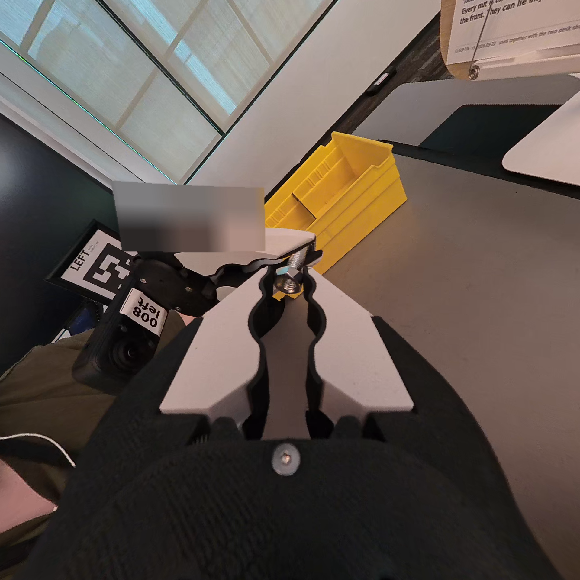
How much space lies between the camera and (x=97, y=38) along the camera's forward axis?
6.282 ft

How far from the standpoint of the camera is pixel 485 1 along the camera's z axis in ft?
0.73

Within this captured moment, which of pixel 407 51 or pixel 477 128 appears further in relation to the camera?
pixel 407 51

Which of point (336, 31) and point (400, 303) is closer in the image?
point (400, 303)

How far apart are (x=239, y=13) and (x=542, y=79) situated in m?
2.74

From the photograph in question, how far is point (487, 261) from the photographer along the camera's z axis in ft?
0.93

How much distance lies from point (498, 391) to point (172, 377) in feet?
0.92

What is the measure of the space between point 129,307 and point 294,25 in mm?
3080

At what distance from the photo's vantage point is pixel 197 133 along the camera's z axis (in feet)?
7.93

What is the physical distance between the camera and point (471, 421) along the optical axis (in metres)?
0.06

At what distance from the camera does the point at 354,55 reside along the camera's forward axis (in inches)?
92.17

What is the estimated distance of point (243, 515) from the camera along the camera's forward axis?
0.140 ft

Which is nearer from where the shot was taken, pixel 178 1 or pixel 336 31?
pixel 178 1

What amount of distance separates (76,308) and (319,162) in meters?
1.73

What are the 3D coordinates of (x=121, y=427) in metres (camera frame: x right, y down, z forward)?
(-0.041, 0.034, 0.060)

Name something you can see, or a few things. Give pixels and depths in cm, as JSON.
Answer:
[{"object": "hex nut", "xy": [287, 280], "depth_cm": 14.2}, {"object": "yellow bin", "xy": [361, 194], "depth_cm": 37.4}, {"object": "grey tabletop", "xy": [470, 282], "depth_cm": 28.4}, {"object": "bolt", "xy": [296, 259], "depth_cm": 15.0}]

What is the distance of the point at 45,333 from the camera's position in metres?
1.48

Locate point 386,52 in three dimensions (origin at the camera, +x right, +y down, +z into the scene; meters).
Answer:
(0.952, -2.337, 2.393)
